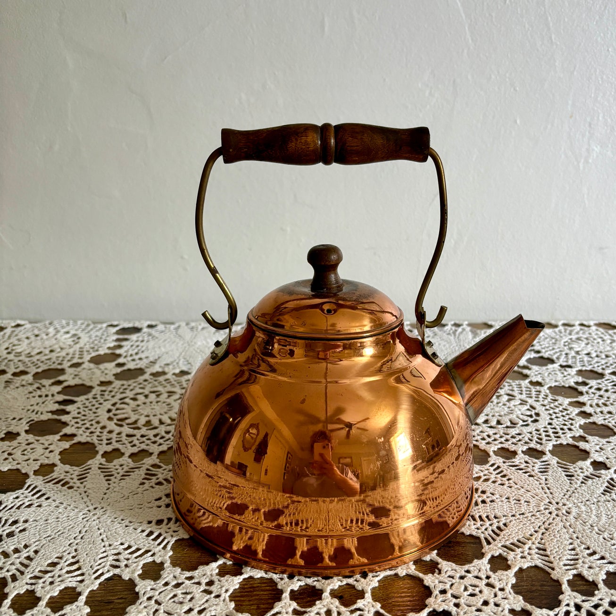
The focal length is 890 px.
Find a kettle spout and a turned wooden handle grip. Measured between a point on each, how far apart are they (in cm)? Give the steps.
Kettle spout: pixel (491, 362), depth ≈ 53.8 cm
Turned wooden handle grip: pixel (326, 144), depth ≈ 48.3 cm
Offset in the image plane ≈ 15.7 cm
Depth offset = 53.8 - 48.3 = 5.5 cm
Straight-line distance = √(offset in the image plane² + depth offset²) = √(15.7² + 5.5²) = 16.6 cm
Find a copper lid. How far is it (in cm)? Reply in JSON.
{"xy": [326, 304], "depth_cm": 49.0}
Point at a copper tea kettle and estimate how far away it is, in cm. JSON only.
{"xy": [332, 399], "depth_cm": 47.1}
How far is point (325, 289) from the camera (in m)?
0.51
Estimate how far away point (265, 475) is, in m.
0.47
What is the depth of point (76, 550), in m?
0.50
